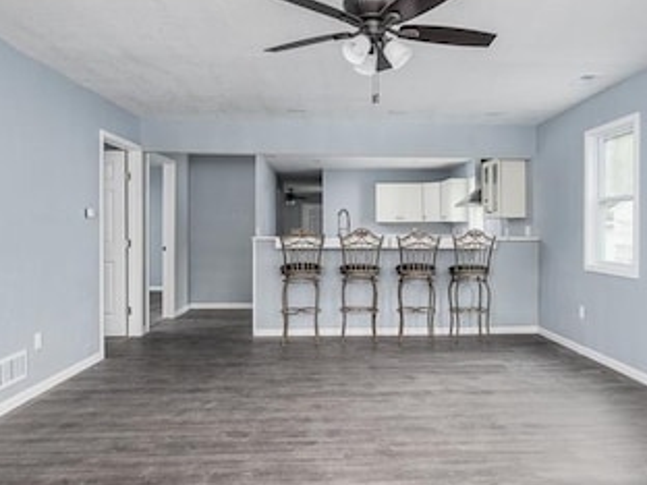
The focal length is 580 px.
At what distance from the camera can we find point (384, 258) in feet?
21.2

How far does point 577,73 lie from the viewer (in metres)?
4.36

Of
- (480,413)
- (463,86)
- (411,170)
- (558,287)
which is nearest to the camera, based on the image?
(480,413)

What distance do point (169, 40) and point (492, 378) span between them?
3346 mm

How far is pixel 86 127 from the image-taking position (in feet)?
16.7

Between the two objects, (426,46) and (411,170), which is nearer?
(426,46)

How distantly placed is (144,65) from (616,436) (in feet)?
13.1

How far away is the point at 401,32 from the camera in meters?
2.74

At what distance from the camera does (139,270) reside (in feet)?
21.8

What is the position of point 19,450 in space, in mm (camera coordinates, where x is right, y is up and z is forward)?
(-1572, -1089, 3184)

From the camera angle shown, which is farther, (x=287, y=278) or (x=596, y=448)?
(x=287, y=278)

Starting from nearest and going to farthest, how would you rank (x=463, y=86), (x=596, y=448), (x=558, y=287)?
(x=596, y=448) → (x=463, y=86) → (x=558, y=287)

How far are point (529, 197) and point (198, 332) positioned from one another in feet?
13.5

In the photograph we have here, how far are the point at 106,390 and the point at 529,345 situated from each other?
12.7 feet

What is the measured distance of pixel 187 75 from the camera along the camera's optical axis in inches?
184

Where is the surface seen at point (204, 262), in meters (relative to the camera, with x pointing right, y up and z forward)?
(-1.73, -0.29, 8.81)

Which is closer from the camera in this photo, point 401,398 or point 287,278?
point 401,398

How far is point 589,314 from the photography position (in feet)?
17.0

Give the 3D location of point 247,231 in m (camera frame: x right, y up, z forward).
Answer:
(-1.09, 0.17, 8.76)

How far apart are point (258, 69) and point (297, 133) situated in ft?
6.93

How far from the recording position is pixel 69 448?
3197 mm

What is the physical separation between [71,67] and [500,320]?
4861 mm

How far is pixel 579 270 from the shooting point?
5.37 m
